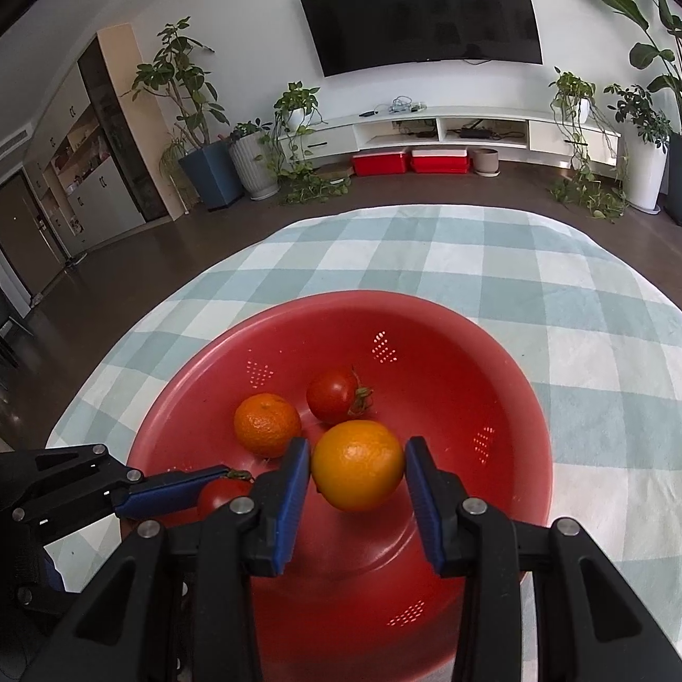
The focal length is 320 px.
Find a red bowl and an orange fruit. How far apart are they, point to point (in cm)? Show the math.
Red bowl: at (359, 605), depth ≈ 11.2 cm
Orange fruit: at (356, 460), depth ≈ 11.1 cm
Difference across the image ≈ 7.1 cm
Depth difference = 11.2 − 11.1 = 0.1 cm
Total distance = √(difference across the image² + depth difference²) = √(7.1² + 0.1²) = 7.1 cm
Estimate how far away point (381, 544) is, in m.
0.14
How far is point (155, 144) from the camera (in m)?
1.90
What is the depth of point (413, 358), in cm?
17.4
